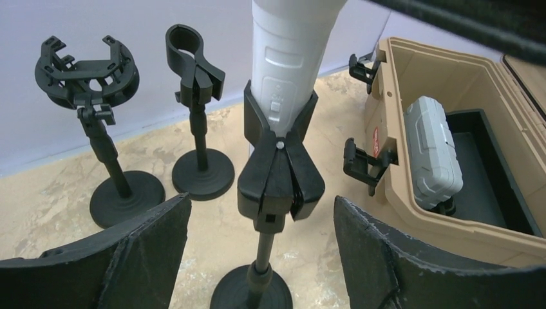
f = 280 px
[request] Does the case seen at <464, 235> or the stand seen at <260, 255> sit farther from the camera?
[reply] the case
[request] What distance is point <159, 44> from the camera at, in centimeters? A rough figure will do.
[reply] about 49 centimeters
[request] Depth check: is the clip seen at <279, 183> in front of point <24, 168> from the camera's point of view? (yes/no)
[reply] yes
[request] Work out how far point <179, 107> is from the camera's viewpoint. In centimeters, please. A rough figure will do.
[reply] about 59 centimeters
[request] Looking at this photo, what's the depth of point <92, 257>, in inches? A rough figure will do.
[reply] about 3 inches
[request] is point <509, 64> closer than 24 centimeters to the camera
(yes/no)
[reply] no
